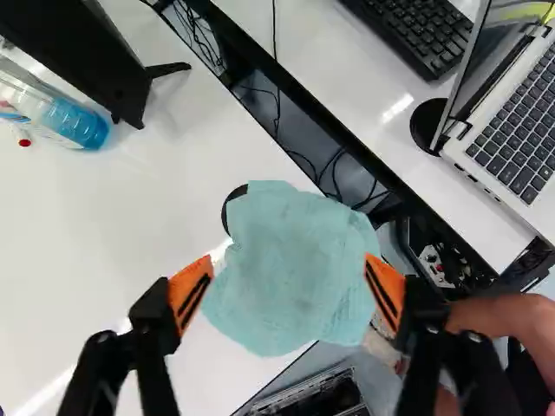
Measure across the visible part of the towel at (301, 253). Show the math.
Real size ≈ 20.8 cm
Edge pixels: (275, 356), (316, 194)
Apparent size = √((316 − 275)² + (356 − 194)²) = 167 px
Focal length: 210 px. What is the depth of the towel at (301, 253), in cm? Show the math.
Distance = focal length × real size ÷ apparent size = 210 × 20.8 ÷ 167 = 26.2 cm
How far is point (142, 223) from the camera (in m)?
0.31
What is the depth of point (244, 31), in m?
0.34
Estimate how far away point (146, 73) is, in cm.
27.2
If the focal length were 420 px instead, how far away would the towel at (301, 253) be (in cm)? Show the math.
Distance = focal length × real size ÷ apparent size = 420 × 20.8 ÷ 167 = 52.3 cm
